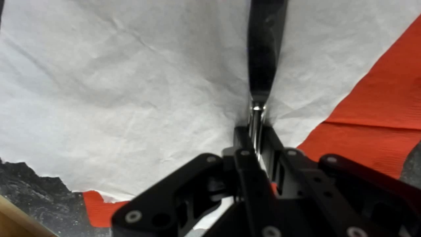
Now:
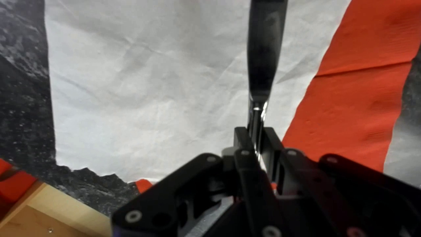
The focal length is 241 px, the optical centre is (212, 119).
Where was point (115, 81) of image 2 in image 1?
[86, 68]
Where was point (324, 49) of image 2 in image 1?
[343, 95]
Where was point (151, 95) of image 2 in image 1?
[128, 97]
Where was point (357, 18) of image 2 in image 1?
[387, 71]
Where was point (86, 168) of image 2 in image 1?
[23, 163]
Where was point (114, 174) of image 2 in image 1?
[58, 178]
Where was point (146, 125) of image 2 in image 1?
[114, 130]
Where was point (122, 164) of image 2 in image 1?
[71, 168]
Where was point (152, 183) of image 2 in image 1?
[104, 197]
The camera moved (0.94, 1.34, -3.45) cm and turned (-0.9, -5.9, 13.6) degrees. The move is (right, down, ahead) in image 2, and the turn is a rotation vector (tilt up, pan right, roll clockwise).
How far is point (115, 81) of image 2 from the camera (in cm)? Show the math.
In image 1: (86, 68)
Lens distortion: small
With the camera's turn undone = (86, 68) rotated by (0.9, 5.9, -13.6) degrees = (107, 93)
Shift in y = 93 - 81 = 12 px
Pixels from centre = 93 - 119 = -26 px
Depth = (focal length × move down - pixels from centre × move ahead) / shift = (241 × 1.34 - (-26) × (-3.45)) / 12 = (322.94 - 89.7) / 12 = 233.24 / 12 = 19.4 cm
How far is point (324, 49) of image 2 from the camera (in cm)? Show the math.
In image 1: (343, 95)
Lens distortion: small
With the camera's turn undone = (343, 95) rotated by (0.9, 5.9, -13.6) degrees = (367, 54)
Shift in x = 367 - 324 = 43 px
Pixels from centre = 367 - 212 = 155 px
Depth = (focal length × move right - pixels from centre × move ahead) / shift = (241 × 0.94 - 155 × (-3.45)) / 43 = (226.54 - (-534.75)) / 43 = 761.29 / 43 = 17.7 cm
